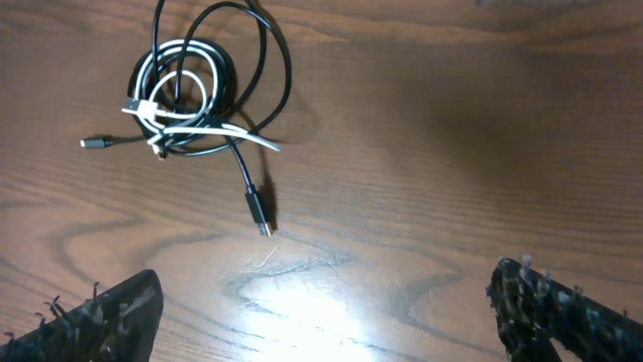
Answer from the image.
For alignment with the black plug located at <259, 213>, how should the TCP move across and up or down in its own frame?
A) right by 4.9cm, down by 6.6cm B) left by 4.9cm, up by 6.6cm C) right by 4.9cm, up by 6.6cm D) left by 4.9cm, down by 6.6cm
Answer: D
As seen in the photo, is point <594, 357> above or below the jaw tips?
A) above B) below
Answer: B
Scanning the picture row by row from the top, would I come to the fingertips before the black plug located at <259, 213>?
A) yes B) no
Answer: B
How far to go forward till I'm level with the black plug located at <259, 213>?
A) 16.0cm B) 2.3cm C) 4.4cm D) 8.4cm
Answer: A
